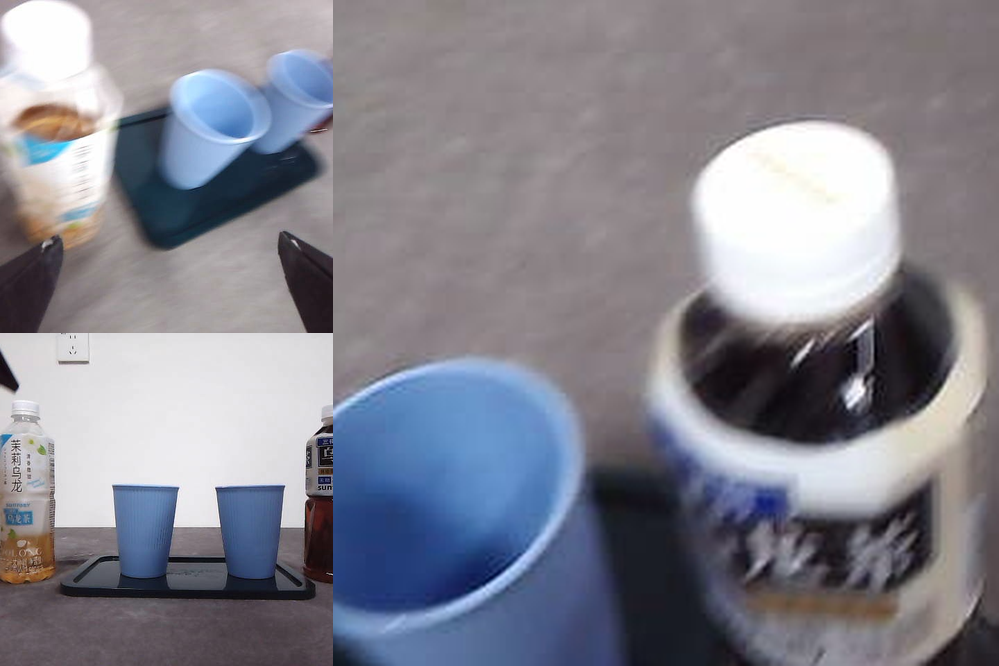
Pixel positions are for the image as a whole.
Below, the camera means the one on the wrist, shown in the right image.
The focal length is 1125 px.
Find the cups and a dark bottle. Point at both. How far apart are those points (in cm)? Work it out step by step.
Cups: at (439, 542), depth ≈ 34.2 cm
Dark bottle: at (822, 497), depth ≈ 18.9 cm
Gap in the image plane ≈ 9.1 cm
Depth gap = 34.2 - 18.9 = 15.3 cm
Straight-line distance = sqrt(gap in the image plane^2 + depth gap^2) = sqrt(9.1^2 + 15.3^2) = 17.8 cm
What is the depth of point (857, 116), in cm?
50.7
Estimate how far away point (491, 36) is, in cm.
61.4
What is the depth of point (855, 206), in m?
0.173
